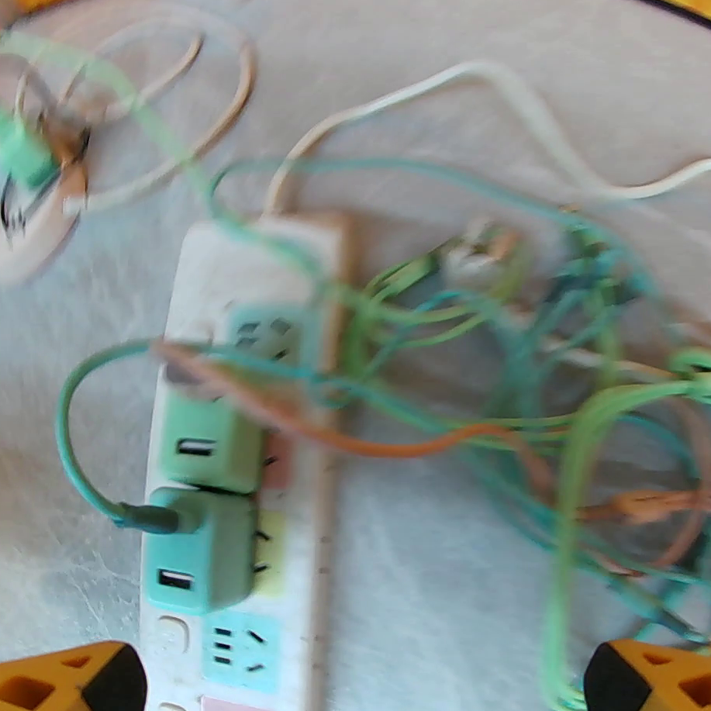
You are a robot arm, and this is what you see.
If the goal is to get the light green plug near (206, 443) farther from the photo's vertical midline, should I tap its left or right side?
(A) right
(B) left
(A) right
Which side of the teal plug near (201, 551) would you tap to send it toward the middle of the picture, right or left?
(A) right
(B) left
(B) left
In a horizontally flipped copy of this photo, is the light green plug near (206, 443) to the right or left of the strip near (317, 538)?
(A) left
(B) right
(B) right
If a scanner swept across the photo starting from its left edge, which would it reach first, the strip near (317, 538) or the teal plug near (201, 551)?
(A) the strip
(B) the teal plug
(B) the teal plug
